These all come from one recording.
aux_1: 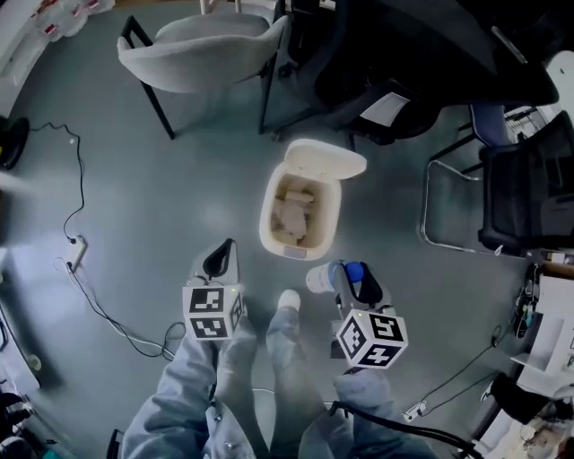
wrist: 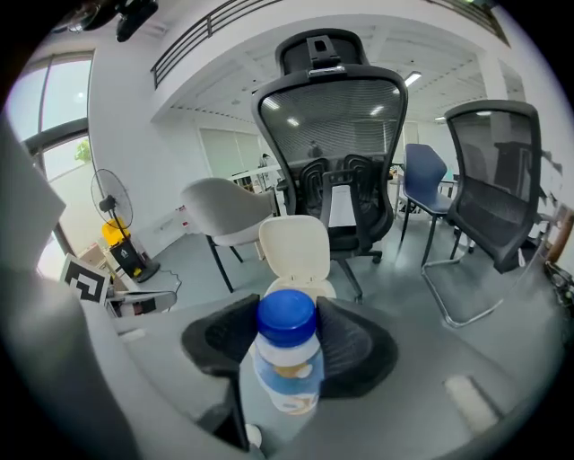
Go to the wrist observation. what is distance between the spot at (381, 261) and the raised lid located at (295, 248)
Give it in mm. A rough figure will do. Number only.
897
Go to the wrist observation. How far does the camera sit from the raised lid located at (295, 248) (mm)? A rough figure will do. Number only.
380
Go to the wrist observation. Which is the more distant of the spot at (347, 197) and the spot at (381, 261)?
spot at (381, 261)
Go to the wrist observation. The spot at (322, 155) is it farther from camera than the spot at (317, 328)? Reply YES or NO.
YES
